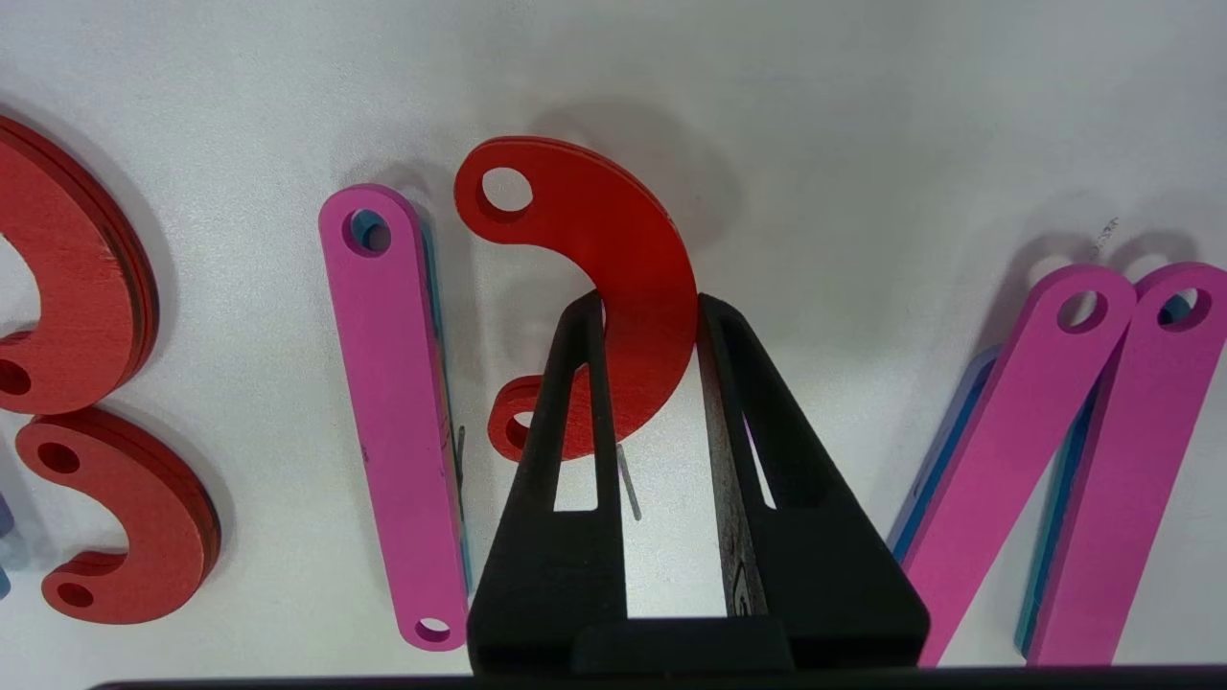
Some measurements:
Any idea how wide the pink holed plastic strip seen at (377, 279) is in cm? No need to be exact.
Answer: 2 cm
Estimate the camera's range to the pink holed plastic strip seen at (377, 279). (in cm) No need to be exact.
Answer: 13 cm
